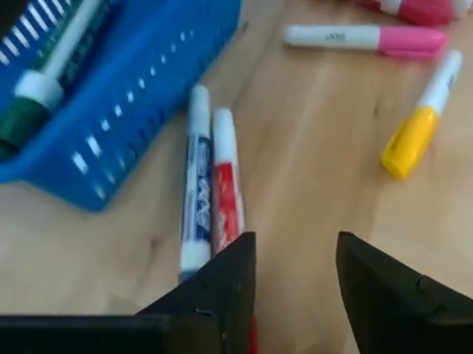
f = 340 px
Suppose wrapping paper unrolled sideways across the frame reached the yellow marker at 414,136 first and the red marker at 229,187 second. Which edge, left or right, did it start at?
right
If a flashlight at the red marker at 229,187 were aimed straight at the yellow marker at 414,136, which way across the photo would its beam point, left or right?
right
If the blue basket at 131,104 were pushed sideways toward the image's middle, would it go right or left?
right
